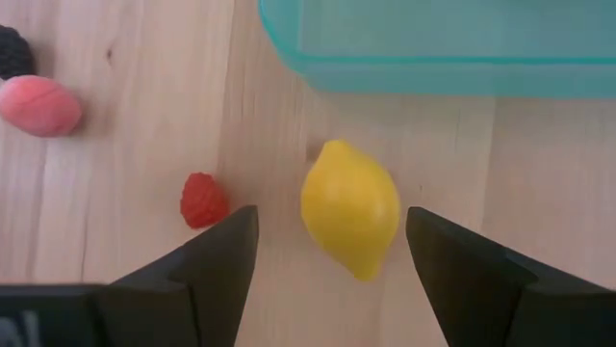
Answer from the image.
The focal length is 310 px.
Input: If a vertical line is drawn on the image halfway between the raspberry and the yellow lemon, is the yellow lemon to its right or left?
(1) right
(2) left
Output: 1
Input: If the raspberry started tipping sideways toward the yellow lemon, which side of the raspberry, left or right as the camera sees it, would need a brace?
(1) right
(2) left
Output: 1
